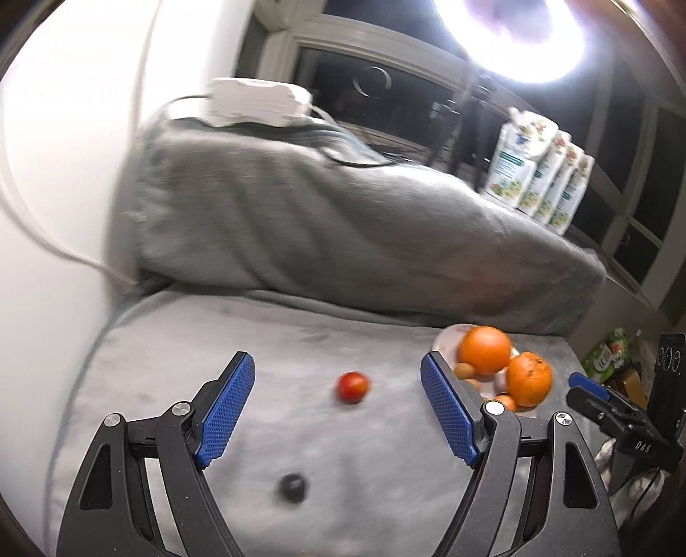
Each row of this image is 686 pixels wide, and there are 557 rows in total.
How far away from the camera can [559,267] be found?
0.326 metres

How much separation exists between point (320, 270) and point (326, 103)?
87.8cm

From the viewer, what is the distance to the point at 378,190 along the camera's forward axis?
0.251 metres

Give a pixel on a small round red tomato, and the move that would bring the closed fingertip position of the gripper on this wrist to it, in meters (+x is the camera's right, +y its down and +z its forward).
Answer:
(353,387), offset (0.015, 0.065, 0.111)

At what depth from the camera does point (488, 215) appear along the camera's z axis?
27.7 cm

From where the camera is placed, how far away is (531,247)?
0.300 metres

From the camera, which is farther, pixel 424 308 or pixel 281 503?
pixel 424 308

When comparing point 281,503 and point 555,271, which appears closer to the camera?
point 281,503

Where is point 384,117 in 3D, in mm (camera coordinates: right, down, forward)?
(184, -668, 891)

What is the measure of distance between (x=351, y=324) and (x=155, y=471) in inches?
11.25

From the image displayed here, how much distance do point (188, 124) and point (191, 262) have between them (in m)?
0.178

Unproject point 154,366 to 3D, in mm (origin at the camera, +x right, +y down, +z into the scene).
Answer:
(-190, 85, 214)

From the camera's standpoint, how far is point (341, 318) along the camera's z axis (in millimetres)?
347

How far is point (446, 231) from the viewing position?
0.904ft

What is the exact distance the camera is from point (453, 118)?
0.299 meters

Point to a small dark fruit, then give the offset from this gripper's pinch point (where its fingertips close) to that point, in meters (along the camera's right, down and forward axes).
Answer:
[293, 487], offset (-0.034, 0.121, 0.025)

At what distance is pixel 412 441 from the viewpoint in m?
0.225

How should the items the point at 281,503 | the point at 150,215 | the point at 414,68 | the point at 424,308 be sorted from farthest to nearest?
1. the point at 414,68
2. the point at 424,308
3. the point at 150,215
4. the point at 281,503

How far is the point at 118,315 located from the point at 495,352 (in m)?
0.468
